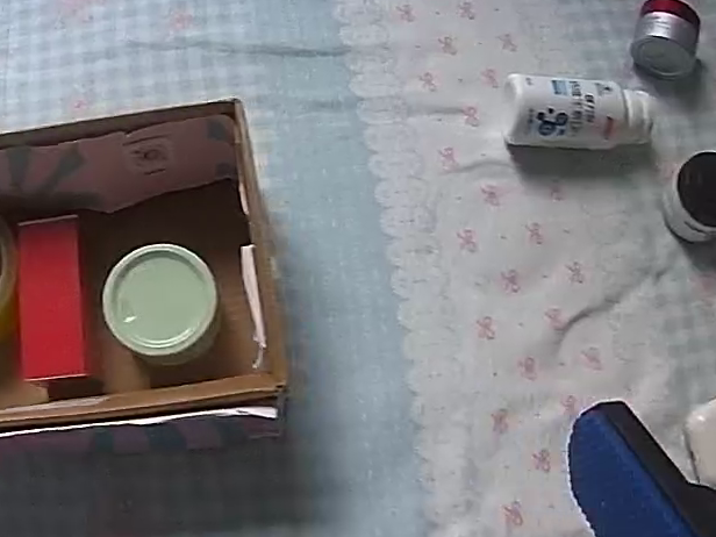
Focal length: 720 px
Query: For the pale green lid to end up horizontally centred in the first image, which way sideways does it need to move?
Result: right
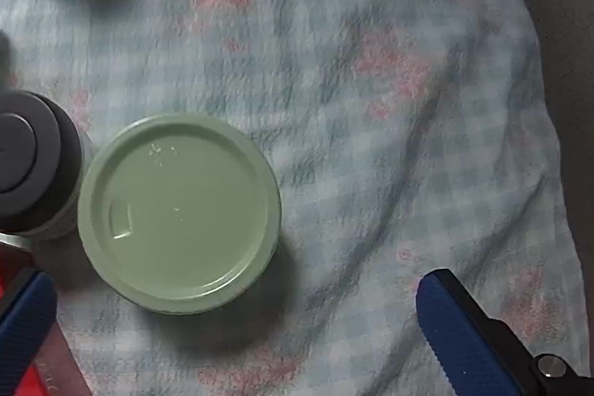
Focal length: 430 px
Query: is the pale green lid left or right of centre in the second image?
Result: left
